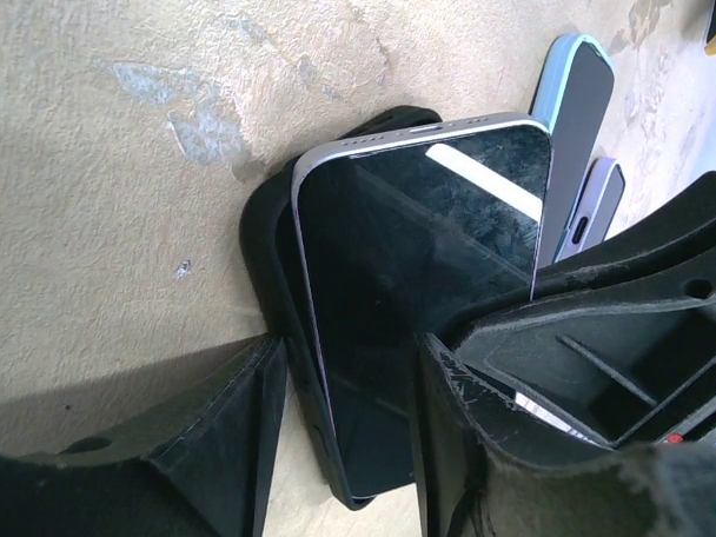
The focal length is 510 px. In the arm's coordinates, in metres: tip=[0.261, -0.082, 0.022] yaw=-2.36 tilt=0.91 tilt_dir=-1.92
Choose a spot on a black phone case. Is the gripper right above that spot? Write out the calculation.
Black phone case: pixel (271, 253)
Going straight down, the gripper lands at: (347, 344)
Offset right in the picture ≈ -0.018 m
Offset up in the picture ≈ 0.035 m
Picture right, in the arm's axes = (cos(yaw), sin(yaw)) = (cos(-2.36), sin(-2.36)) = (-0.710, -0.704)
Picture up, in the arm's axes = (-sin(yaw), cos(yaw)) = (0.704, -0.710)
Move = offset right × picture right + offset up × picture up = -0.018 × (-0.710, -0.704) + 0.035 × (0.704, -0.710) = (0.037, -0.012) m
Goal = tip + move = (0.261, -0.082) + (0.037, -0.012) = (0.298, -0.094) m
Length of the move = √(0.037² + (-0.012)²) = 0.039 m
Lined up (within 0.02 m)? 0.039 ≥ 0.02, so no
